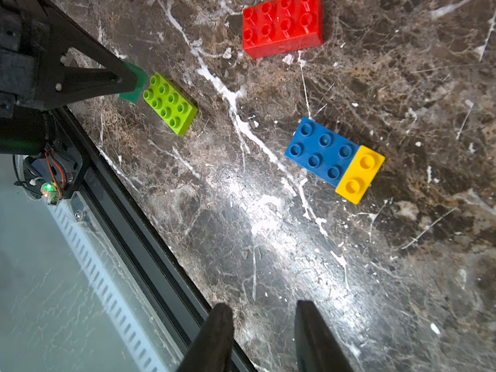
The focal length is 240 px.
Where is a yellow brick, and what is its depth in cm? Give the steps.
Pixel: (359, 173)
Endpoints: (345, 198), (373, 151)
Size in the image = sqrt((373 - 345)^2 + (198 - 151)^2) = 55 px
Actual size ≈ 3.2 cm
Distance = focal length * actual size / size in the image = 240 * 3.2 / 55 = 14.0 cm
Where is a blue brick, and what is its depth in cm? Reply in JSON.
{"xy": [320, 150], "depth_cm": 17.7}
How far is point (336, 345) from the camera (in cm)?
7.2
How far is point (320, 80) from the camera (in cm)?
19.5
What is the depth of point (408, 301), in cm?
17.2
